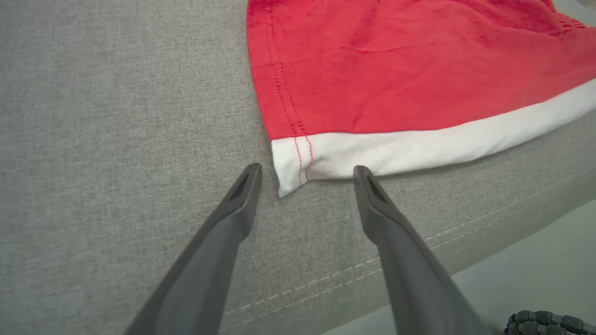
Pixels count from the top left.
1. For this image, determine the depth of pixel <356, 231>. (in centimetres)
Around 11.1 cm.
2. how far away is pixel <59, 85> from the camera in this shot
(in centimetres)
Somewhere near 10.5 cm.
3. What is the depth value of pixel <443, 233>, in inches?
Its depth is about 4.9 in.
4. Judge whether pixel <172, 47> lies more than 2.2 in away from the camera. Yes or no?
yes
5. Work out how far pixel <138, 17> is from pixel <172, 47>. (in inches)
That's roughly 1.4 in.
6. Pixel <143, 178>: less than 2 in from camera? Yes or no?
no
